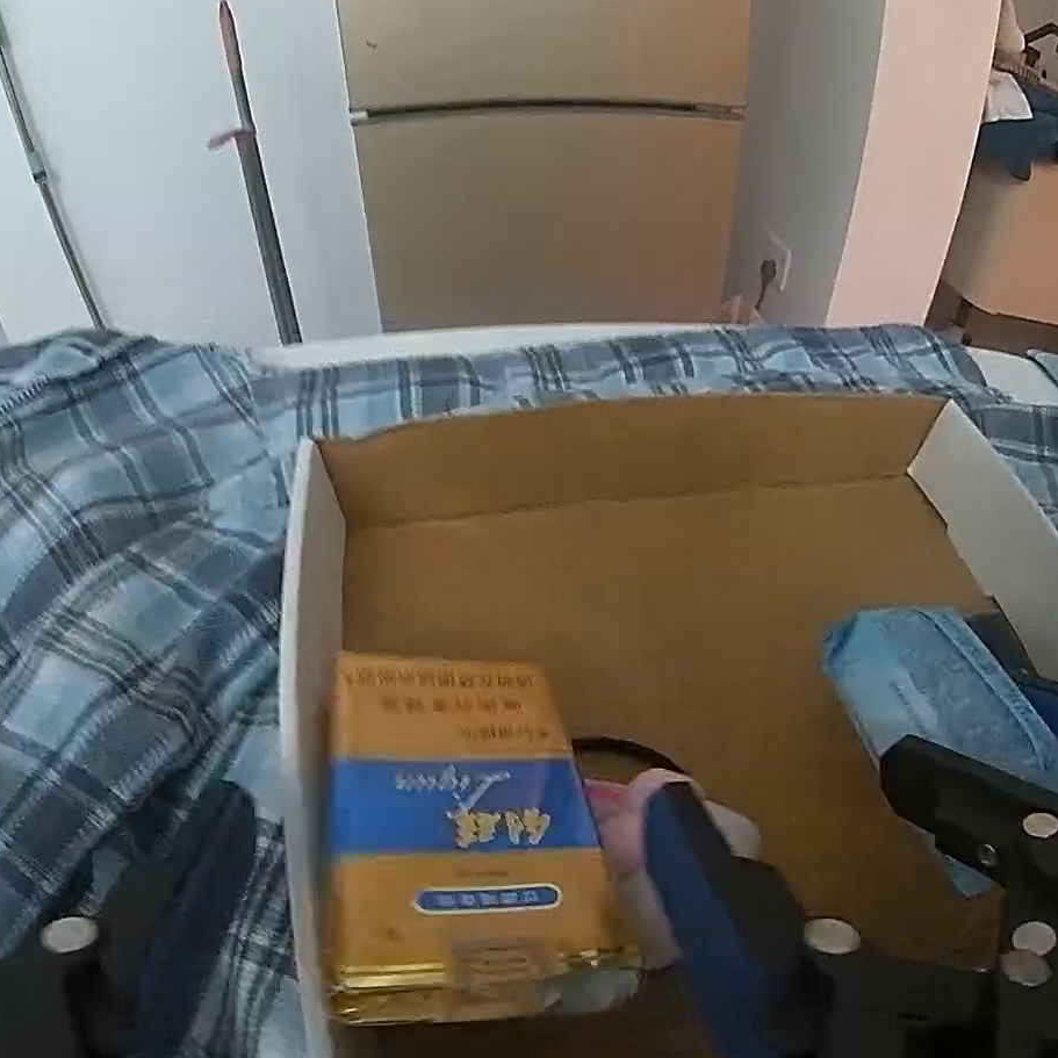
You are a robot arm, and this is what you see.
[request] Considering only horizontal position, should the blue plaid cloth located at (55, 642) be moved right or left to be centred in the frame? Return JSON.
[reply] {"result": "right"}
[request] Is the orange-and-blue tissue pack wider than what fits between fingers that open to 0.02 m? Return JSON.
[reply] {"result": true}
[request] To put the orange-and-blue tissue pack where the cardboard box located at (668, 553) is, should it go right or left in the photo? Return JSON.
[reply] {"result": "right"}
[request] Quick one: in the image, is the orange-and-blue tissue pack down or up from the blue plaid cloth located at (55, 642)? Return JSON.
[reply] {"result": "down"}
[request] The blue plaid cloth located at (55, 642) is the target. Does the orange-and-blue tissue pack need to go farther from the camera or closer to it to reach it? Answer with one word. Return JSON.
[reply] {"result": "farther"}
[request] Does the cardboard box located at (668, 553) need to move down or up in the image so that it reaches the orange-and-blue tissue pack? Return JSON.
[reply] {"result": "down"}
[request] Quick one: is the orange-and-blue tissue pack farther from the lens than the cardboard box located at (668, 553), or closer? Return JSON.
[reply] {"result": "closer"}
